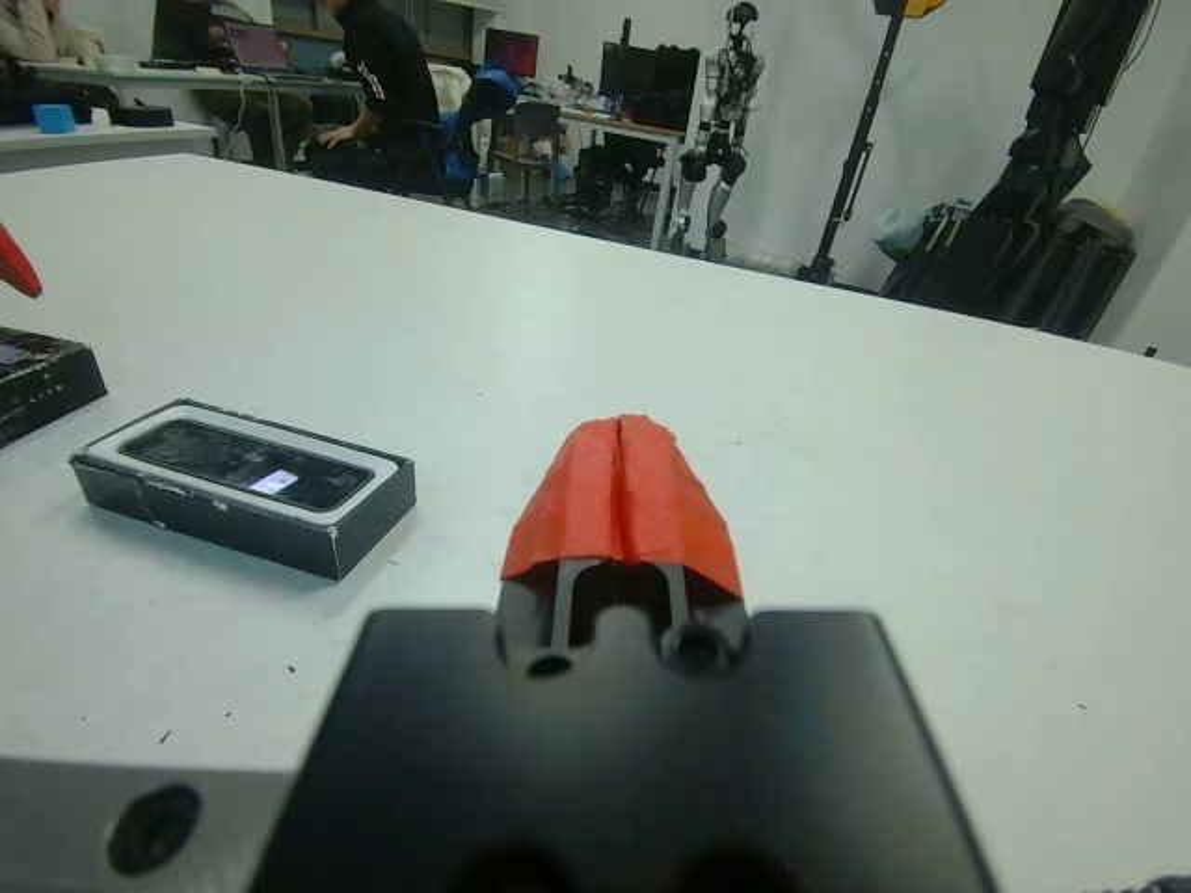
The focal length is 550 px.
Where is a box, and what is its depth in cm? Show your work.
Pixel: (283, 493)
Edges: (91, 442), (392, 525)
Apparent span = √((392 - 91)² + (525 - 442)²) = 312 px
True span ≈ 10.8 cm
Distance = focal length × true span / apparent span = 550 × 10.8 / 312 = 19.0 cm
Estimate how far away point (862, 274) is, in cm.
295.5
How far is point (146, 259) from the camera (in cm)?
40.6
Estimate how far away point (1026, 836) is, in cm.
14.9
